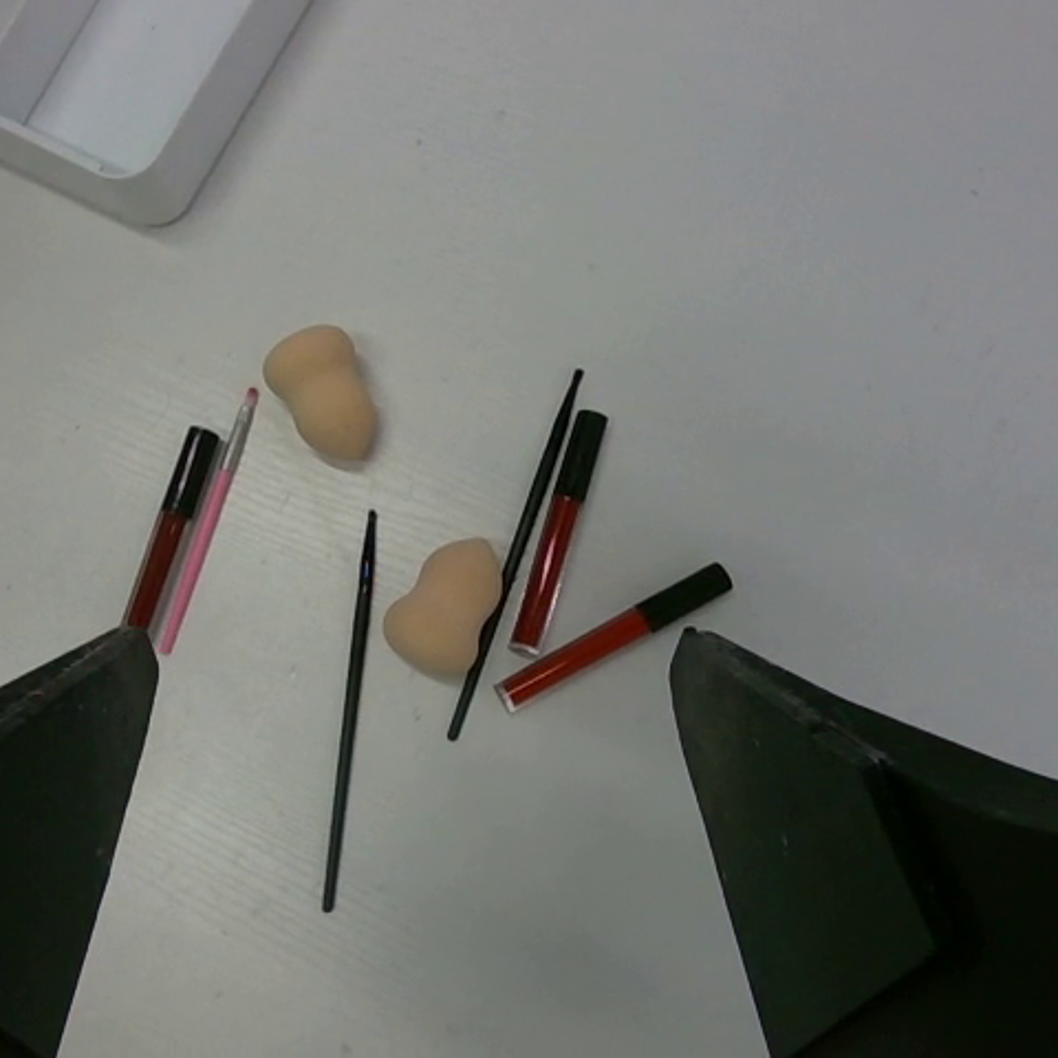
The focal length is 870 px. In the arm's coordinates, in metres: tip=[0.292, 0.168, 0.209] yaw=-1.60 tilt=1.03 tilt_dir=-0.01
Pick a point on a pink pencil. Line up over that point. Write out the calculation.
Pink pencil: pixel (208, 521)
Going straight down, the gripper lands at: (431, 664)
Error right in the image ≈ -0.094 m
Error up in the image ≈ 0.060 m
Image right, in the arm's axes = (cos(yaw), sin(yaw)) = (cos(-1.60), sin(-1.60)) = (-0.029, -1.000)
Image up, in the arm's axes = (-sin(yaw), cos(yaw)) = (1.000, -0.029)
Move = error right · image right + error up · image up = -0.094 · (-0.029, -1.000) + 0.060 · (1.000, -0.029) = (0.063, 0.092) m
Target = tip + move = (0.292, 0.168) + (0.063, 0.092) = (0.355, 0.260) m
Distance to move = √(0.063² + 0.092²) = 0.112 m
Lined up before moving (within 0.02 m)? 0.112 ≥ 0.02, so no
